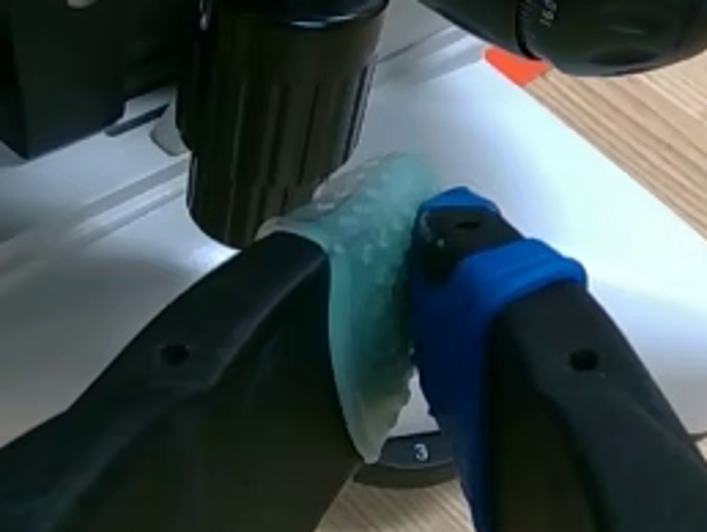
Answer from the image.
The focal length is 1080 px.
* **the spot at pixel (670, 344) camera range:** 23.3 centimeters
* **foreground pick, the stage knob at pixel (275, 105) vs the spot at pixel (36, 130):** the stage knob at pixel (275, 105)
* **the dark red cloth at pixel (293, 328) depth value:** not visible
